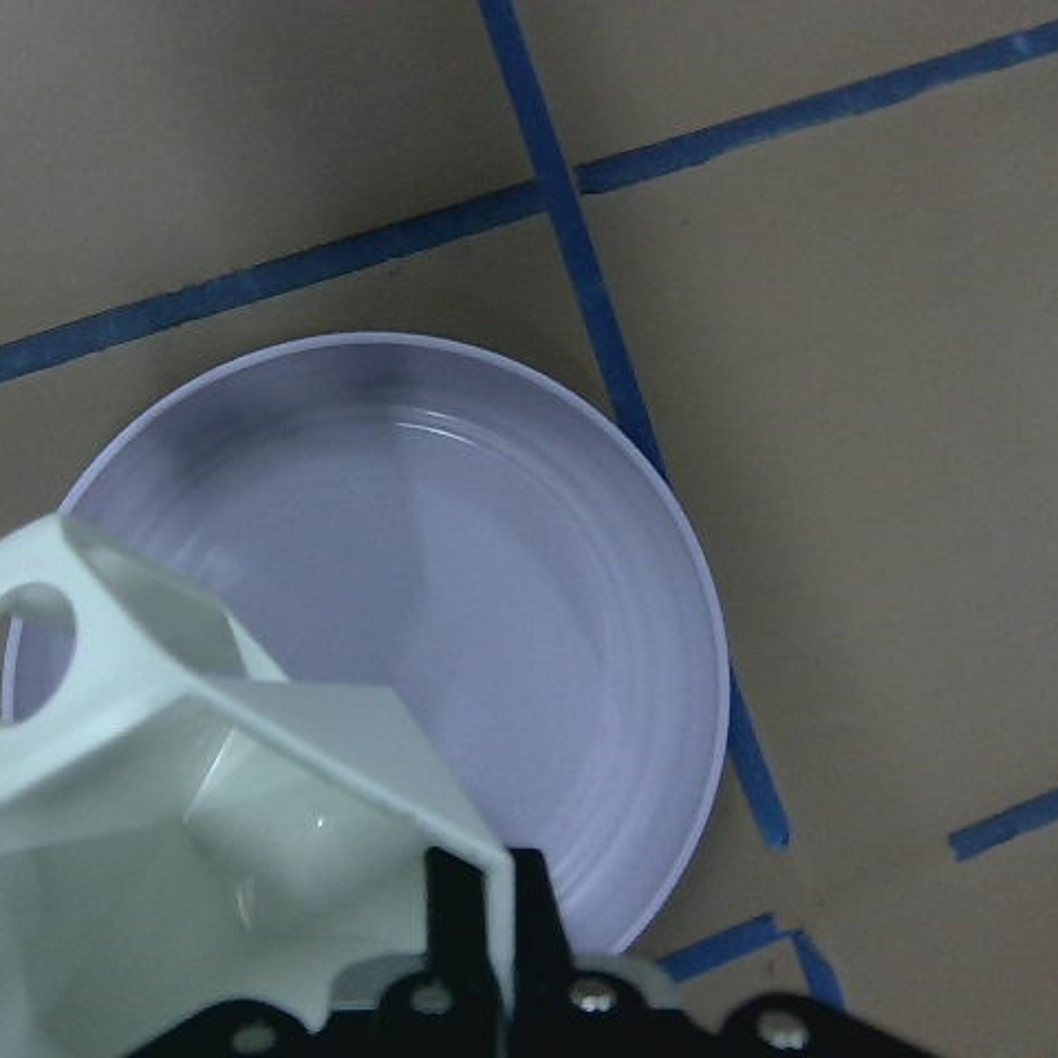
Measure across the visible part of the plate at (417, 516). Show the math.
Real size: about 18.1 cm
Edges: (221, 367), (715, 790)
Size in pixels = sqrt((715 - 221)^2 + (790 - 367)^2) = 650 px
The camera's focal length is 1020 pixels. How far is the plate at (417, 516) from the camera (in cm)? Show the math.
Distance from the camera = focal length * real size / size in pixels = 1020 * 18.1 / 650 = 28.4 cm
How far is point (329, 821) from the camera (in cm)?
22.5
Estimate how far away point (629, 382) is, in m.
0.313
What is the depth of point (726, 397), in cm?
31.7
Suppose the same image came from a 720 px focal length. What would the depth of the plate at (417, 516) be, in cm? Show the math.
Distance from the camera = focal length * real size / size in pixels = 720 * 18.1 / 650 = 20.0 cm
